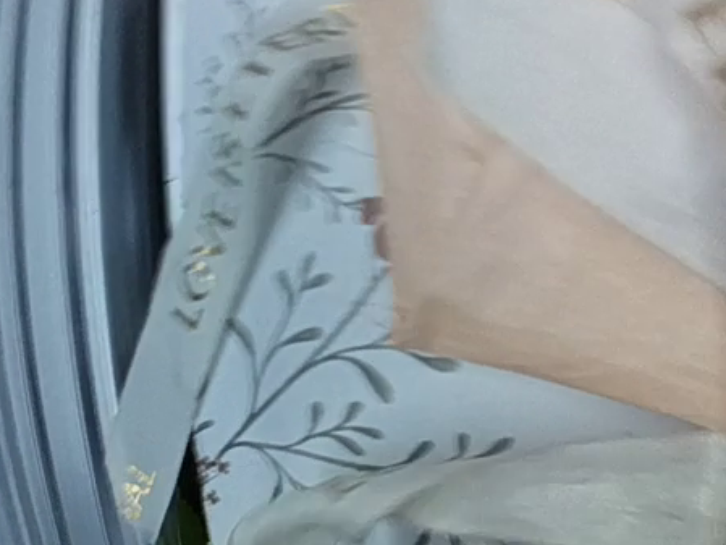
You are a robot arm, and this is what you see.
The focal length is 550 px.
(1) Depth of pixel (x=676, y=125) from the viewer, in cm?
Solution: 8.5 cm
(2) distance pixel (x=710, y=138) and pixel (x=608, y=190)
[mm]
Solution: 23 mm
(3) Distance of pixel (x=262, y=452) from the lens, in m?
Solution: 0.127 m
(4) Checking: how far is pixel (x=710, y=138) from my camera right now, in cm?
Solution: 8.4 cm
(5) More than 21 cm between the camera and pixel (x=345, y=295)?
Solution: no
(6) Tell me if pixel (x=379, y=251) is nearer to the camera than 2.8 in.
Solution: no
